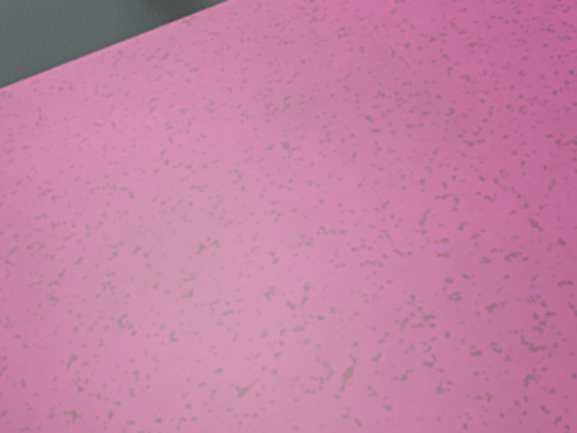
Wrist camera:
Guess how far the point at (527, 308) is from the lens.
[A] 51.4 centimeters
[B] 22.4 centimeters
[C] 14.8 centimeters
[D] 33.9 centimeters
[C]
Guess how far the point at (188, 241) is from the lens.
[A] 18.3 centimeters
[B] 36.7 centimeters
[A]
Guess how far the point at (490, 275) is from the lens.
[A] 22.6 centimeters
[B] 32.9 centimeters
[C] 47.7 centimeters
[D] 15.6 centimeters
[D]
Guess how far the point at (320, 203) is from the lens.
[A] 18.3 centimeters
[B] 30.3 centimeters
[A]
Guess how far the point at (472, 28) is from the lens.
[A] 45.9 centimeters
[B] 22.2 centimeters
[B]
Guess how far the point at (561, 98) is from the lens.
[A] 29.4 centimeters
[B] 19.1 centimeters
[B]
